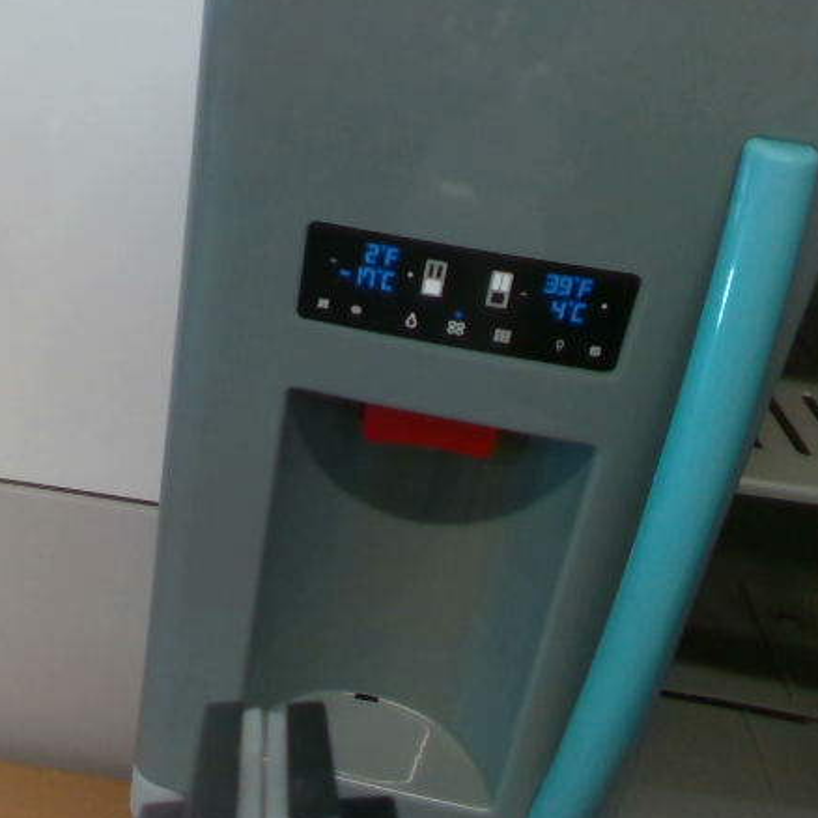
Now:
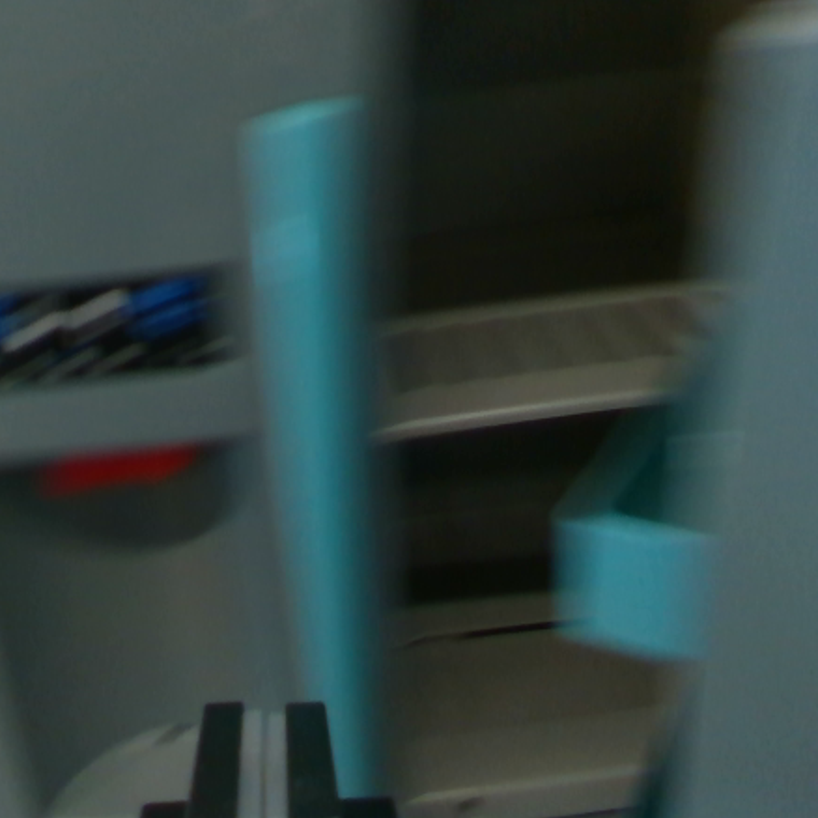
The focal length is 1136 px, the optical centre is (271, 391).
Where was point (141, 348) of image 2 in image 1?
[514, 333]
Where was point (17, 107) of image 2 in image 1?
[503, 70]
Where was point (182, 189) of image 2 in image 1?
[632, 189]
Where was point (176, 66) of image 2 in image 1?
[678, 66]
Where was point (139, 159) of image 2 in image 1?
[602, 149]
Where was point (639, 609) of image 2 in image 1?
out of view
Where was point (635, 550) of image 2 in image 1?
out of view
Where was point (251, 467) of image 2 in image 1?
[574, 478]
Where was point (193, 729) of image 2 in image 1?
[392, 714]
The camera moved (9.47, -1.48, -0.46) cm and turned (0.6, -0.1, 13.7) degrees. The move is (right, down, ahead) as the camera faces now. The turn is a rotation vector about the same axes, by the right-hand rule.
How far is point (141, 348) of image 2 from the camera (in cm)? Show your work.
In image 1: (514, 333)
Lens distortion: small
Corrected for the turn = (514, 333) rotated by (-0.6, 0.1, -13.7) degrees = (497, 289)
Shift in x = 497 − 141 = 356 px
Pixels from centre = 497 − 271 = 226 px
Depth = (focal length × move right − pixels from centre × move ahead) ÷ shift = (1136 × 9.47 − 226 × (-0.46)) ÷ 356 = (10757.92 − (-103.96)) ÷ 356 = 10861.88 ÷ 356 = 30.5 cm
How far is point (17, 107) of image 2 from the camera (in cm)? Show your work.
In image 1: (503, 70)
Lens distortion: small
Corrected for the turn = (503, 70) rotated by (-0.6, 0.1, -13.7) degrees = (423, 37)
Shift in x = 423 − 17 = 406 px
Pixels from centre = 423 − 271 = 152 px
Depth = (focal length × move right − pixels from centre × move ahead) ÷ shift = (1136 × 9.47 − 152 × (-0.46)) ÷ 406 = (10757.92 − (-69.92)) ÷ 406 = 10827.84 ÷ 406 = 26.7 cm
